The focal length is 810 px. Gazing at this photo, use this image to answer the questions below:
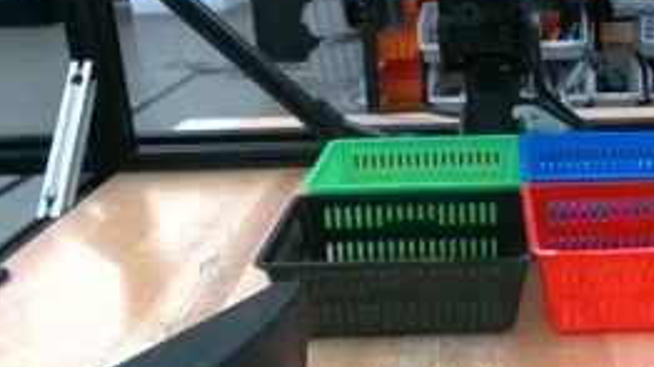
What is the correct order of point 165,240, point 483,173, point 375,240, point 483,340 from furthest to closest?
point 165,240 → point 483,173 → point 375,240 → point 483,340

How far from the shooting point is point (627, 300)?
42.0 centimetres

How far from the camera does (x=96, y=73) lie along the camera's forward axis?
77.6 centimetres

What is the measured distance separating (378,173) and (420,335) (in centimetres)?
17.3

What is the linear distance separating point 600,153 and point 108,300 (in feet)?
1.151

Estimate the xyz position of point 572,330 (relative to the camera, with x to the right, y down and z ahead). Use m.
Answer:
(0.137, 0.082, 0.435)

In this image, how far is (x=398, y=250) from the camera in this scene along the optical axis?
539mm

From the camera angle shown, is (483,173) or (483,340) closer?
(483,340)

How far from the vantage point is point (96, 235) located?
2.174 feet

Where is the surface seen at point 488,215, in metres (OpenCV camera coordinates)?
(0.106, 0.021, 0.521)

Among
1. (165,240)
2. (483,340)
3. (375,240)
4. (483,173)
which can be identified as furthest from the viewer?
(165,240)

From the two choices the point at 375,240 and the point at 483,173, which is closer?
the point at 375,240

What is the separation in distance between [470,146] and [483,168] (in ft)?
0.077

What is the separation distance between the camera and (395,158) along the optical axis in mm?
609

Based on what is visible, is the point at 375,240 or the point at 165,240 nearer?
the point at 375,240

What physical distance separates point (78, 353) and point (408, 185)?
8.49 inches

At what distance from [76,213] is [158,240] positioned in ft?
0.371

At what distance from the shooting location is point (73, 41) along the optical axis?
76.6 centimetres

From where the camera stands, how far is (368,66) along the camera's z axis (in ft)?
9.109

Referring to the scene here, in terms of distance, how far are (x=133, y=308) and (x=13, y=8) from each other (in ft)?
1.250

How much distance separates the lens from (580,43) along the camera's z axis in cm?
219.1

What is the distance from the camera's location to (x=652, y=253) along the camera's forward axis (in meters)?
0.403

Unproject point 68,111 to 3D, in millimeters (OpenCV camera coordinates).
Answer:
(-218, -63, 758)
